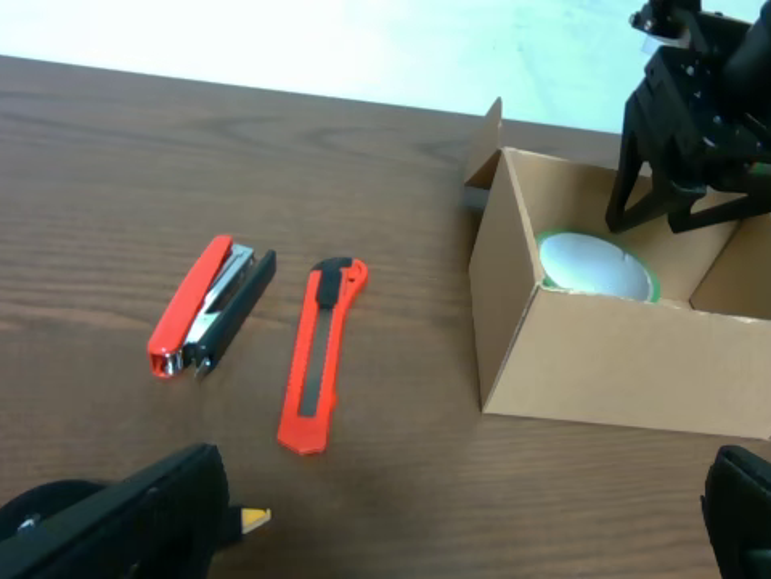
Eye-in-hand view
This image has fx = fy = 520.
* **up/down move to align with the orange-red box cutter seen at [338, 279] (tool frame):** 7.0 centimetres down
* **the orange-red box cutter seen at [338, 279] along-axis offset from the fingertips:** 23.6 centimetres
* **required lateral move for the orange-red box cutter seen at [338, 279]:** Left
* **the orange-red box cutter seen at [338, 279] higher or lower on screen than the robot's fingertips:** Higher
